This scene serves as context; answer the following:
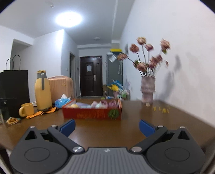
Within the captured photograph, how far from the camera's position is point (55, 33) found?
250.3 centimetres

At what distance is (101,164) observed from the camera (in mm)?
43

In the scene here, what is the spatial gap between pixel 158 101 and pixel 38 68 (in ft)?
11.364

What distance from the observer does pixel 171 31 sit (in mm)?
584

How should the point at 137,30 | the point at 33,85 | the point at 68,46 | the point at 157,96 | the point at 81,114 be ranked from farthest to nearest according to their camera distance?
1. the point at 68,46
2. the point at 33,85
3. the point at 137,30
4. the point at 157,96
5. the point at 81,114

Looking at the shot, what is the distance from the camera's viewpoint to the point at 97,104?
640mm

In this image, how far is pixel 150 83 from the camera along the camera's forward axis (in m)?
0.772

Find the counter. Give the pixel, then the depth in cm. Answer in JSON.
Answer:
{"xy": [127, 128], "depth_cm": 41.2}

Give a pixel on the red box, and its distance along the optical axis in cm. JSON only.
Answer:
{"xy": [92, 113], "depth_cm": 50.2}

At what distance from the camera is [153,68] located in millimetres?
716

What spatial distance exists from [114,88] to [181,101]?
7.860 ft

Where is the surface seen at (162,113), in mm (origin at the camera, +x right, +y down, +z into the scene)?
(342, 107, 562)

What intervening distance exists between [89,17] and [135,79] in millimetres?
2087

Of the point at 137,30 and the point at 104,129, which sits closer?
the point at 104,129

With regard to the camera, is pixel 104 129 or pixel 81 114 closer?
pixel 104 129

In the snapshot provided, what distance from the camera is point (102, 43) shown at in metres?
4.318

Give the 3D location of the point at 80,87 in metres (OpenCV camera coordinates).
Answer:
(-1.376, -0.471, 4.934)

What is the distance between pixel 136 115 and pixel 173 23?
80.6 cm

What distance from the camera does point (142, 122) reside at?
0.124 m
